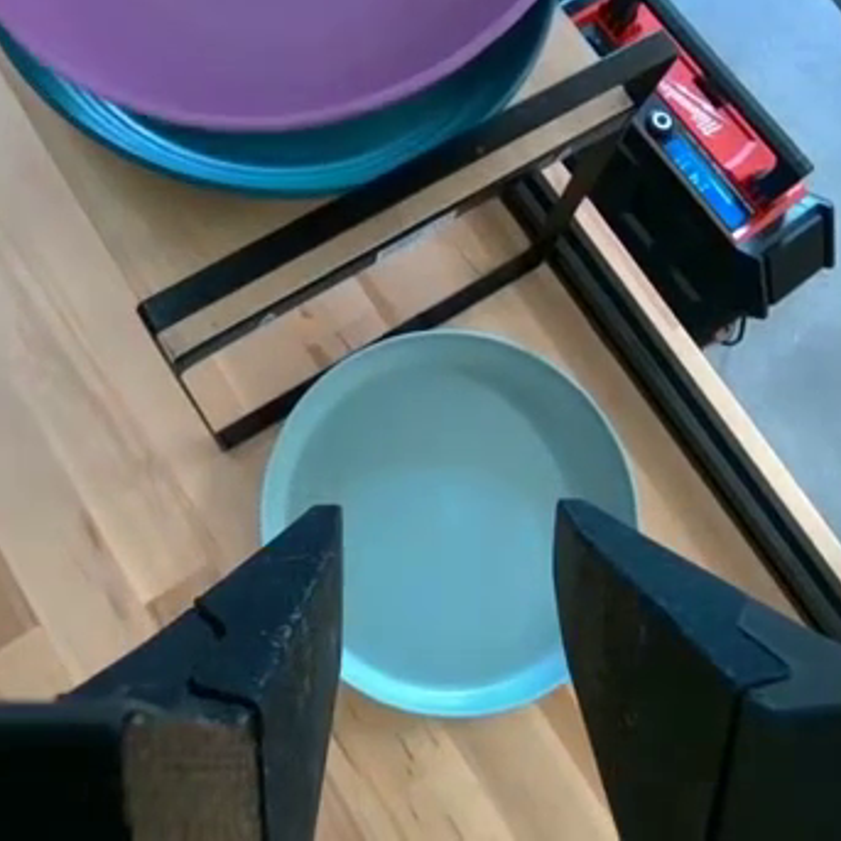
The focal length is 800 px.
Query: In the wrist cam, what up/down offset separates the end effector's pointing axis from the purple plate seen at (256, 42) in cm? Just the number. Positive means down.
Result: -7.6
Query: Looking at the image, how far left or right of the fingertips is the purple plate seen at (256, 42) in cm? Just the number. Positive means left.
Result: +5.5
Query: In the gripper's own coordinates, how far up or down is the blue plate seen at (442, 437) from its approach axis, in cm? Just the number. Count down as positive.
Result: +10.8
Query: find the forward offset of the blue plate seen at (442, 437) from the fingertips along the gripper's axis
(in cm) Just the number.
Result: 28.6
